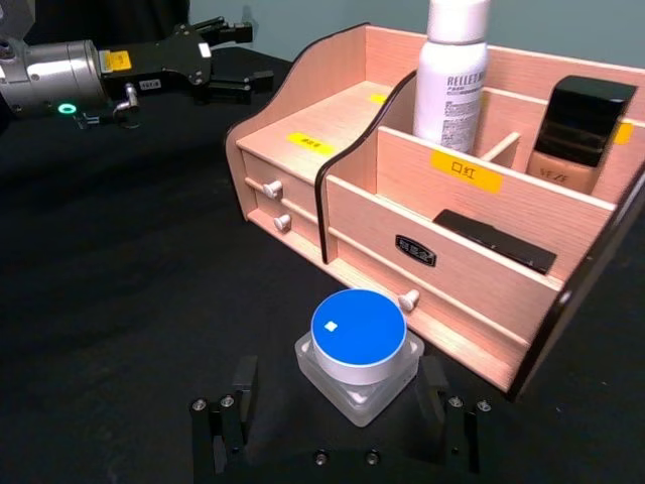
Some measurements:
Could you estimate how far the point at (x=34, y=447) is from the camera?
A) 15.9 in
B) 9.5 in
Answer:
B)
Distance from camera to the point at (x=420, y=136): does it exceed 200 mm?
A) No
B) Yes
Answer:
B)
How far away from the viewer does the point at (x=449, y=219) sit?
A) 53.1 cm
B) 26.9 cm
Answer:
B)
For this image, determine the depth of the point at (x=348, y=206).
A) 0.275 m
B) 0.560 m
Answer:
A)
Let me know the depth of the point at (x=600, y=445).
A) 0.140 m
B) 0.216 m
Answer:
B)
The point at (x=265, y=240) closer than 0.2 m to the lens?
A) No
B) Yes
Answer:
A)
